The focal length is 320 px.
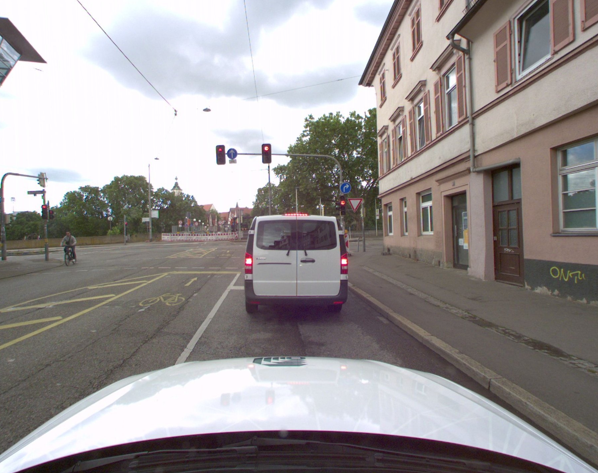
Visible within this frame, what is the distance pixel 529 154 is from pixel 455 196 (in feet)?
13.2

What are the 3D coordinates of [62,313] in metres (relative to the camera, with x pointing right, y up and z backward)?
(-4.62, -1.47, -5.93)

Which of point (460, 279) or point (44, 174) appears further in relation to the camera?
point (44, 174)

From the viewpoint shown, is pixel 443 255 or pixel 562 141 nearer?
pixel 562 141

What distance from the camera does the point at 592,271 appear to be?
21.1ft

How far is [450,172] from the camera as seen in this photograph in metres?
11.2

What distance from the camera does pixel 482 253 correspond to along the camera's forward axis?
958 centimetres

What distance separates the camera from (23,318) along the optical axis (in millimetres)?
5620

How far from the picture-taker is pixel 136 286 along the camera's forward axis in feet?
28.8

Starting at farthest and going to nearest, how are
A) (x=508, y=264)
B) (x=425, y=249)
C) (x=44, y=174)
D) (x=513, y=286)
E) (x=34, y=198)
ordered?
(x=44, y=174), (x=34, y=198), (x=425, y=249), (x=508, y=264), (x=513, y=286)

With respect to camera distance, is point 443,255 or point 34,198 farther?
point 34,198

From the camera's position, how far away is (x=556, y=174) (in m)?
7.28

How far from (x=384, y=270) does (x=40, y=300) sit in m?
10.3

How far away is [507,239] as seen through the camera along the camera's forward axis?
29.7 ft

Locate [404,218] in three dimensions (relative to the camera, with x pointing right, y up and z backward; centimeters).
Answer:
(517, 91, -1658)

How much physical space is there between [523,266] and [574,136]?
9.96 feet

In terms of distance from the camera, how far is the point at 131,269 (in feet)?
40.9

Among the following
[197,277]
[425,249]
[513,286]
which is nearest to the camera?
[513,286]

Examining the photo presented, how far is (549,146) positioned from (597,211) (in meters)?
1.66

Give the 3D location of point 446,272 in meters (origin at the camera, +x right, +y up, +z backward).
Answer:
(4.69, -1.16, -10.83)

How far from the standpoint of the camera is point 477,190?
9.67 m

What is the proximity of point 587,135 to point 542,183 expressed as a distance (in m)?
1.23

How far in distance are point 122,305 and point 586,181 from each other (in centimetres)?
963
